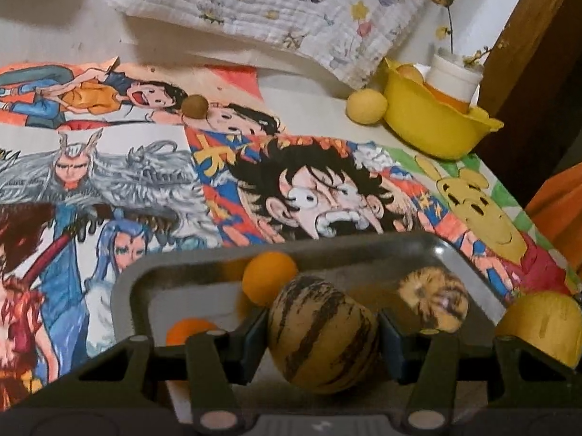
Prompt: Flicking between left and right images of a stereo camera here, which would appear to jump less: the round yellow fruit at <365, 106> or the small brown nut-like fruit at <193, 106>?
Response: the round yellow fruit

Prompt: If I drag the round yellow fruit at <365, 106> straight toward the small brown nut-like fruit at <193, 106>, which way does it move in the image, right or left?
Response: left

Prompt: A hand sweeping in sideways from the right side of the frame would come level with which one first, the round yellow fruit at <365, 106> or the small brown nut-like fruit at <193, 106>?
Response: the round yellow fruit

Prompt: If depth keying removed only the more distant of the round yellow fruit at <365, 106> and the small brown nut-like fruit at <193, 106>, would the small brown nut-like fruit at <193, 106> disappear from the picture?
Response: no

